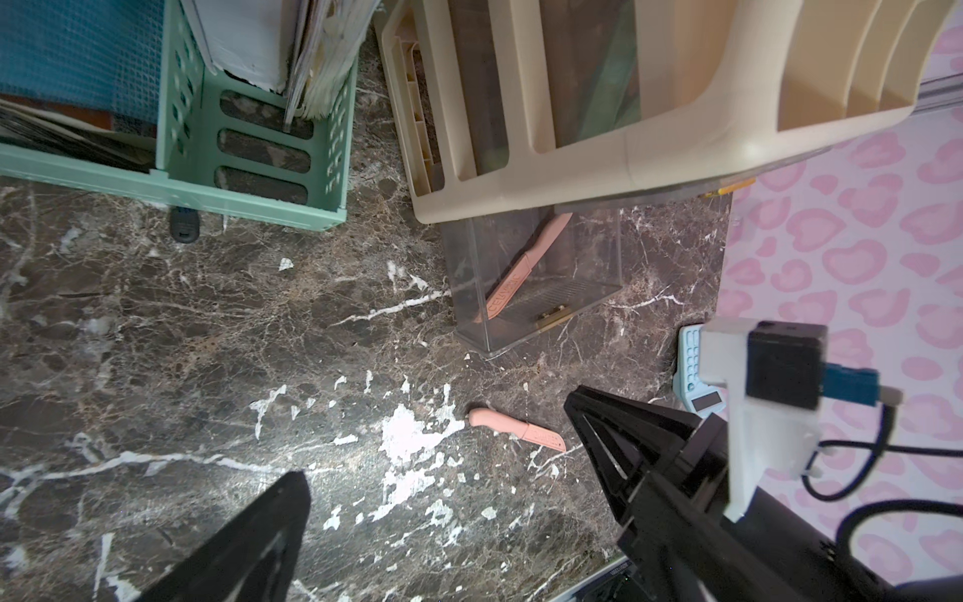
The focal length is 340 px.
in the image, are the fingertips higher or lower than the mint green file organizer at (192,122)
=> lower
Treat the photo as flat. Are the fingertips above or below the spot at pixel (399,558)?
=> above
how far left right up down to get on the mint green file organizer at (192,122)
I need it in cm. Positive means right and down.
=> -16.6, -8.6
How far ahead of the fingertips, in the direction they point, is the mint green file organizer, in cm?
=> 16.2
